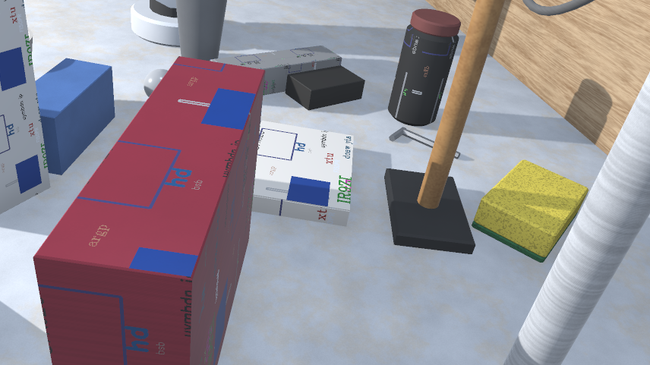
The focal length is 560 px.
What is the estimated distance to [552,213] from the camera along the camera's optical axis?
536 millimetres

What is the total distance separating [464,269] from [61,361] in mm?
347

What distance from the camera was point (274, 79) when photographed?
0.728m

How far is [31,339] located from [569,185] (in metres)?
0.505

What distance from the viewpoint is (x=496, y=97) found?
0.844 meters

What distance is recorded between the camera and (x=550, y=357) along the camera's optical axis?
0.926ft

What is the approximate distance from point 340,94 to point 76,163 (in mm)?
337

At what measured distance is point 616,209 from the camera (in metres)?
0.233

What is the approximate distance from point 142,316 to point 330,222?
303 millimetres

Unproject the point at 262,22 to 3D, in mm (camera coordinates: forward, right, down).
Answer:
(963, -107, -274)

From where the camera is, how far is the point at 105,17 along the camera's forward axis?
872mm

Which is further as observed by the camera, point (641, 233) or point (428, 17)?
point (428, 17)

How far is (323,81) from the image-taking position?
72.7cm

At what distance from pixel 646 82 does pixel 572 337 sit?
0.128m

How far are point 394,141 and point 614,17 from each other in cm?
33.3

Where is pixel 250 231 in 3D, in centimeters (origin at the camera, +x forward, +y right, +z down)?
(50.2, -6.7, 4.4)

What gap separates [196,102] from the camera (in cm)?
34.6

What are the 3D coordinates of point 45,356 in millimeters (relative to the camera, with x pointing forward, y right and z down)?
(367, -182, 113)

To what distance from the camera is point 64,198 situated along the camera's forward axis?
0.501 metres
